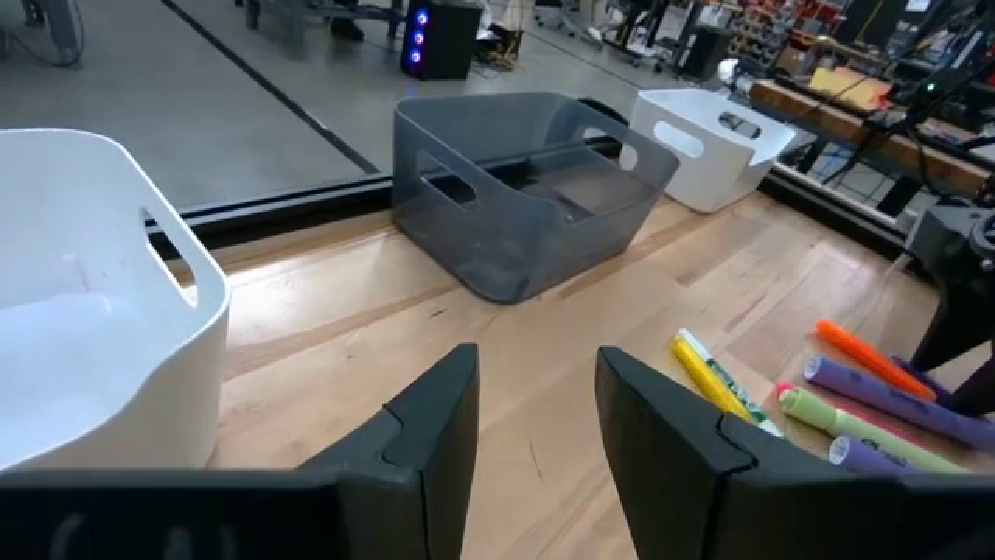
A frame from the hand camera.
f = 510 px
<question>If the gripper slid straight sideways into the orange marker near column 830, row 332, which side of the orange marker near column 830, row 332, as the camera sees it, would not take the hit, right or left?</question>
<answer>right</answer>
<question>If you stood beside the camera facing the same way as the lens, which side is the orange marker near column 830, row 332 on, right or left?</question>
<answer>right</answer>
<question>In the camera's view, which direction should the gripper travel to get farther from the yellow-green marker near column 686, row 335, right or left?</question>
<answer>left</answer>
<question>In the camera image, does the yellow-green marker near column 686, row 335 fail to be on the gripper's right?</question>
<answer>no</answer>
